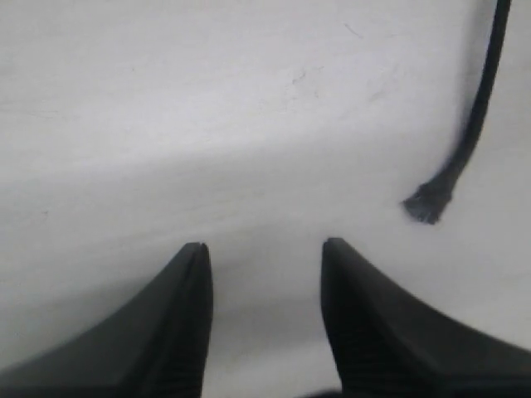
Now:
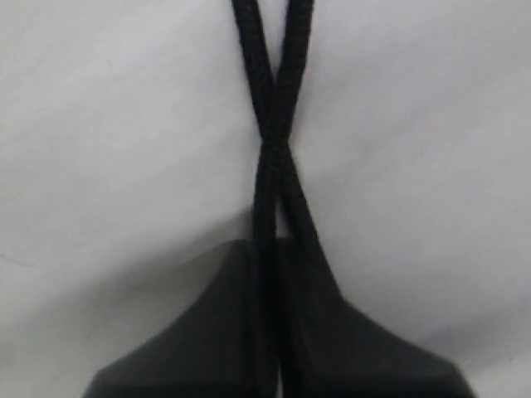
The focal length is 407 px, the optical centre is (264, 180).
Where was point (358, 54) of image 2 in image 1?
out of view
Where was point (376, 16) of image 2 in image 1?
out of view
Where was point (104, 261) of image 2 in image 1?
[403, 55]
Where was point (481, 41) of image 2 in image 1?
out of view
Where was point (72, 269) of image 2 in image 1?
[382, 53]
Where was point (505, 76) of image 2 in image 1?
out of view
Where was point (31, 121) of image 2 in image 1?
out of view
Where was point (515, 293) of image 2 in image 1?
out of view
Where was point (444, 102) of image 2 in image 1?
out of view
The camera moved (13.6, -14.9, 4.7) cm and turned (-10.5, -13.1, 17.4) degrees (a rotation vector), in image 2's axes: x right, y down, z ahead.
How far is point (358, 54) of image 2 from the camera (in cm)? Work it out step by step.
Same point in image 1: out of view, so can't triangulate
Estimated depth ≈ 10.7 cm
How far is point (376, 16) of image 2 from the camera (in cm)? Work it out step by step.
Same point in image 1: out of view, so can't triangulate
Estimated depth ≈ 10.5 cm
